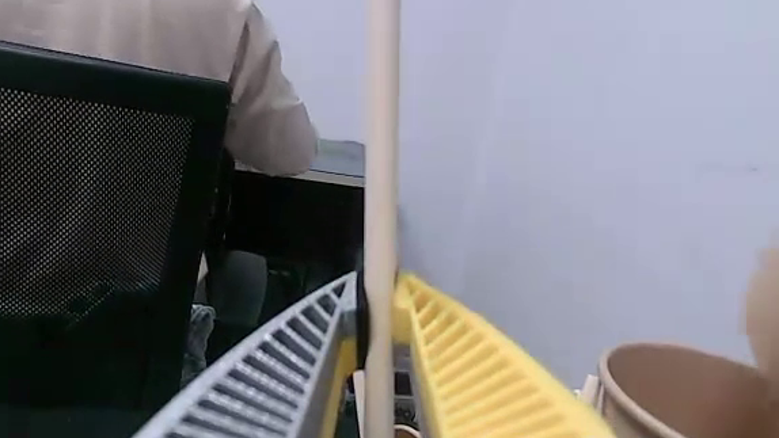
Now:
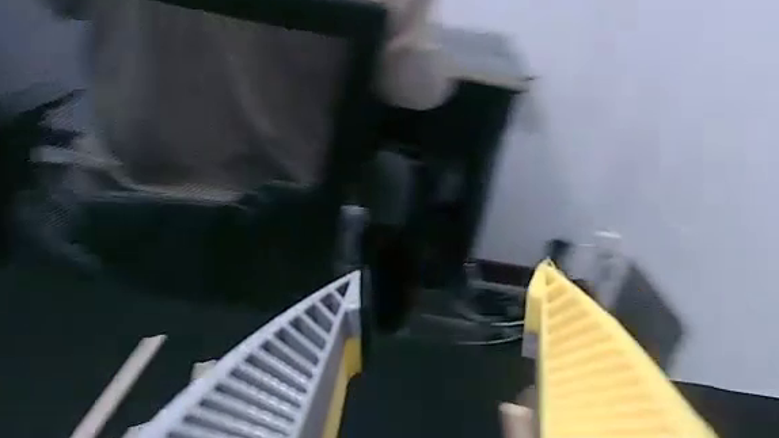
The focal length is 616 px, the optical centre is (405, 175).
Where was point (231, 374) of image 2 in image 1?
on the gripper
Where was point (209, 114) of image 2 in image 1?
[31, 211]
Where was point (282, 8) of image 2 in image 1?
[113, 94]
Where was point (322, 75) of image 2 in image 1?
[159, 162]
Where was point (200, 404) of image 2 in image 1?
on the gripper
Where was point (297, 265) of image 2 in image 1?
[139, 376]
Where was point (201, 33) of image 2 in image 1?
[21, 123]
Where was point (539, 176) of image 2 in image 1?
hidden
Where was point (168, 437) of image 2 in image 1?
on the gripper
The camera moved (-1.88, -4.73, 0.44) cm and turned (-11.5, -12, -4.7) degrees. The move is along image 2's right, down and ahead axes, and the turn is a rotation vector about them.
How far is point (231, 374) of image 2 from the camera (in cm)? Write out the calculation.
Same point in image 1: it moves with the camera, so can't triangulate
Depth by eye: about 9.5 cm
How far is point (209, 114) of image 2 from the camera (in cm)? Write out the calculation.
Same point in image 1: (31, 211)
Lens distortion: small
Without the rotation = (31, 211) rotated by (11.5, 12, 4.7) degrees = (190, 66)
Parallax in y = 66 - 114 = -48 px
Pixels from centre = 66 - 175 = -109 px
Depth = (focal length * move down - pixels from centre * move ahead) / parallax = (616 * (-4.73) - (-109) * 0.44) / (-48) = (-2913.68 - (-47.96)) / (-48) = -2865.72 / (-48) = 59.7 cm
